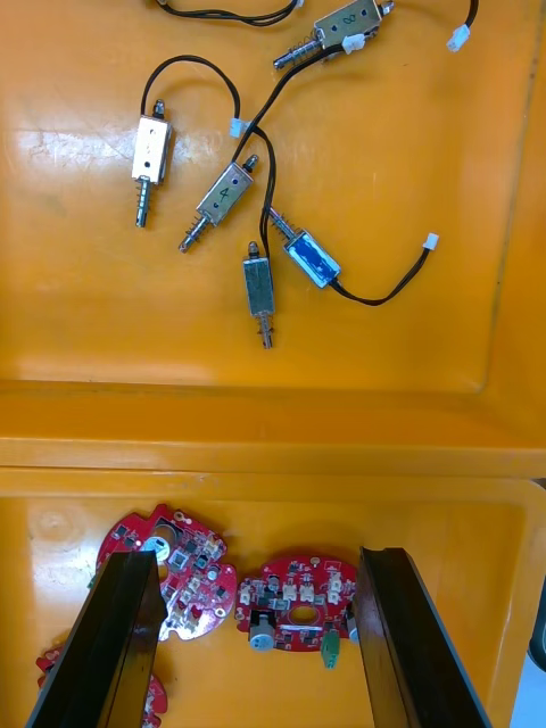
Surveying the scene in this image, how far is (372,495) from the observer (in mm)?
210

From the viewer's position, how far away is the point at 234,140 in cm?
23.1

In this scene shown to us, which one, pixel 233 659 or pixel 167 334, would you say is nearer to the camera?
pixel 167 334

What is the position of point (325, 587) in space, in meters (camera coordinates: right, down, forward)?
(0.040, 0.148, 0.281)

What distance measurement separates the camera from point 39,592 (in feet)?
0.962

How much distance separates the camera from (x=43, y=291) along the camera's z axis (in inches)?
9.71

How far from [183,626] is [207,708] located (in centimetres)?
9.0

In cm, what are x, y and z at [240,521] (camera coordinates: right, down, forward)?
(-1.4, 10.7, 28.2)

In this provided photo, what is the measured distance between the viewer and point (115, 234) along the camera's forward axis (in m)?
0.241

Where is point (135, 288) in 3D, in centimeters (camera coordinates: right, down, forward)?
(-7.0, -3.6, 24.8)

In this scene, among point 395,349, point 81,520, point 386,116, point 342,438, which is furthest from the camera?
point 81,520

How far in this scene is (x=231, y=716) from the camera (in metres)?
0.323

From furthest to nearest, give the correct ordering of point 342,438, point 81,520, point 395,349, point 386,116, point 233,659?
1. point 233,659
2. point 81,520
3. point 395,349
4. point 386,116
5. point 342,438

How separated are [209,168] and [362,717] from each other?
39.1cm

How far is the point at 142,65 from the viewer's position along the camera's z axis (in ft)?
0.723

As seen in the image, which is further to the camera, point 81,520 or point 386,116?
point 81,520

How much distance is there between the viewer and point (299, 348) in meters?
0.259

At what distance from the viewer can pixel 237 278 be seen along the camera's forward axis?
248 millimetres

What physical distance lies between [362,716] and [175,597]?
17.6 centimetres

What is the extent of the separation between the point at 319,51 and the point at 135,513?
27.7cm

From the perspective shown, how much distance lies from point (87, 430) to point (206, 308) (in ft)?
0.298

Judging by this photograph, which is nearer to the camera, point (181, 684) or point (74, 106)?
point (74, 106)

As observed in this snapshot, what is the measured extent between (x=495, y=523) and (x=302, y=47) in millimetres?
264
